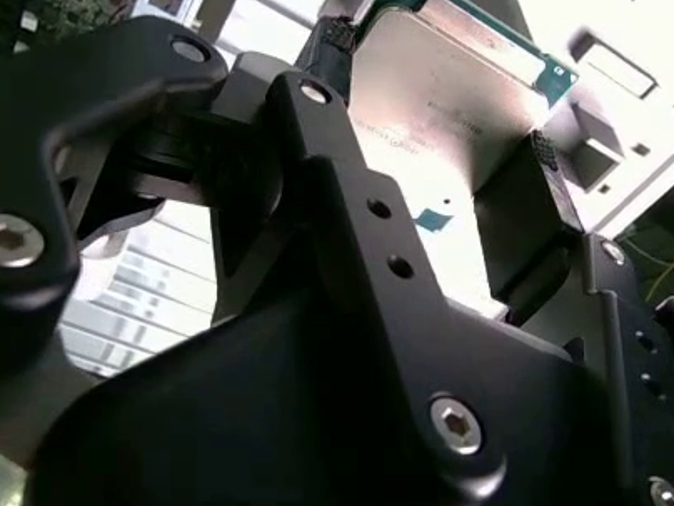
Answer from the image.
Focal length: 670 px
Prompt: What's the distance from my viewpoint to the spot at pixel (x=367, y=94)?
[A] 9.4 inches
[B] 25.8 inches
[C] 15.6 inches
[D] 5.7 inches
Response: D

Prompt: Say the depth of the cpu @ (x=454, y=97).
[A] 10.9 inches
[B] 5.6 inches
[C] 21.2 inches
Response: B

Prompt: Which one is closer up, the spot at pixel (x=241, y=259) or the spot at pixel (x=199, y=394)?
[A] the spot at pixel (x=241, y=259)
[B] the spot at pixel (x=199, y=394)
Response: B

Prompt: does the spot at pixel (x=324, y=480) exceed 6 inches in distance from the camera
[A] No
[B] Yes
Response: A

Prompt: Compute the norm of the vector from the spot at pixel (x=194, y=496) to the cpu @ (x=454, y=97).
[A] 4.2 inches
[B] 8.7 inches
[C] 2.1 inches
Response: A

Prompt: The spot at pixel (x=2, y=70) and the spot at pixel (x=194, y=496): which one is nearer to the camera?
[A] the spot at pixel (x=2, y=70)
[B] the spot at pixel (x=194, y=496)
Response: B

